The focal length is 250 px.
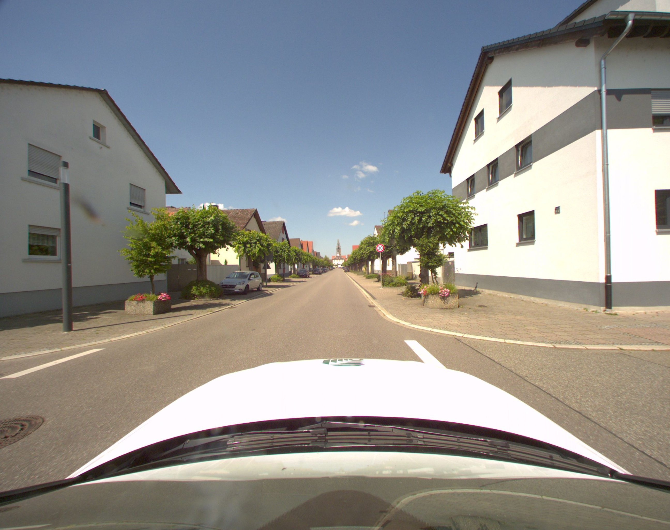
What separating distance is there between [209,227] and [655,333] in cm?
1514

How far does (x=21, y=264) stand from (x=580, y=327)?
54.7 ft

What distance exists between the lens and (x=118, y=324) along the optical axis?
25.8ft

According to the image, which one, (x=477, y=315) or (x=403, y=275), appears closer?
(x=477, y=315)

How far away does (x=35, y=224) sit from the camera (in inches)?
352

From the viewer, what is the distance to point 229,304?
12548 mm

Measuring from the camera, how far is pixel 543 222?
29.5 feet

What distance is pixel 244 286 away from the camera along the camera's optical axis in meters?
15.7

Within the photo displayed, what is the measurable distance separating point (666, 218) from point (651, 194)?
34.3 inches

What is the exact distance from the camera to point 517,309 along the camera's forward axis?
8.25 metres

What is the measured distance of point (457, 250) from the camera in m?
15.6

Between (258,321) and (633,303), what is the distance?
10857mm

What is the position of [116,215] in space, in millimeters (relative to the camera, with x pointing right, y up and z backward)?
(-10848, 2297, -12213)

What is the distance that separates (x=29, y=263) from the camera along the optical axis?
871 centimetres

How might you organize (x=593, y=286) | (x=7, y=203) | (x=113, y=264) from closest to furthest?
(x=593, y=286)
(x=7, y=203)
(x=113, y=264)

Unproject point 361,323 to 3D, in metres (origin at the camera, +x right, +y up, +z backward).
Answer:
(0.61, -1.68, -7.08)

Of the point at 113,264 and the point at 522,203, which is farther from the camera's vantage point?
the point at 113,264

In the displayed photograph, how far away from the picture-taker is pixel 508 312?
7.74 metres

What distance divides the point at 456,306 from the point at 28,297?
1503 centimetres

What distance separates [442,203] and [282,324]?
694 cm

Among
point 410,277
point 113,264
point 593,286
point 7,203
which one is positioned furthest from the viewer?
point 410,277

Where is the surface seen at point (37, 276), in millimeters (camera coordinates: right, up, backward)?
(-10821, -464, -8984)

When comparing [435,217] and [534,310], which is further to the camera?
[435,217]
